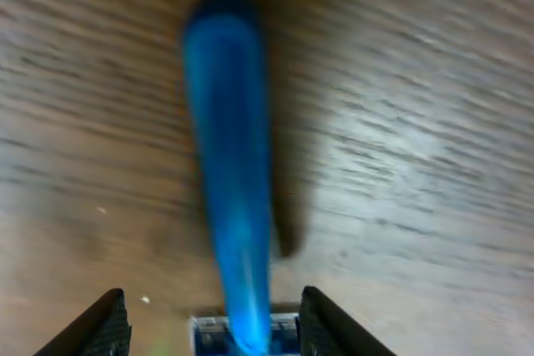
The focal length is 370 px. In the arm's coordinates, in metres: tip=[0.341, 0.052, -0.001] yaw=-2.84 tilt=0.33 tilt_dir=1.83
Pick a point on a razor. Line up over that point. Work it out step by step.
Razor: at (227, 152)
Going straight down, the gripper lands at: (214, 271)
Offset right in the picture ≈ 0.002 m
Offset up in the picture ≈ 0.050 m
Picture right, in the arm's axes = (cos(yaw), sin(yaw)) = (cos(-2.84), sin(-2.84)) = (-0.955, -0.297)
Picture up, in the arm's axes = (-sin(yaw), cos(yaw)) = (0.297, -0.955)
Move = offset right · picture right + offset up · picture up = 0.002 · (-0.955, -0.297) + 0.050 · (0.297, -0.955) = (0.013, -0.048) m
Target = tip + move = (0.341, 0.052) + (0.013, -0.048) = (0.354, 0.004) m
Distance to move = √(0.013² + (-0.048)²) = 0.050 m
Already lined up (within 0.02 m)? 0.050 ≥ 0.02, so no
